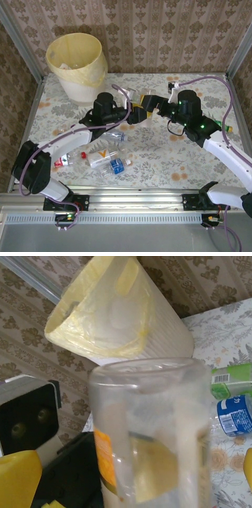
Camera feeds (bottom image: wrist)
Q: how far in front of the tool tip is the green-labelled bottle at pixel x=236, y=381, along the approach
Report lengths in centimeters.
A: ~24.8 cm.
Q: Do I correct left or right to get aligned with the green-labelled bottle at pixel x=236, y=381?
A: Right.
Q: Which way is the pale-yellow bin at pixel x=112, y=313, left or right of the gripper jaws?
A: Left.
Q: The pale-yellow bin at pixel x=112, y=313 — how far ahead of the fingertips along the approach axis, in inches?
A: ~12.3 in.
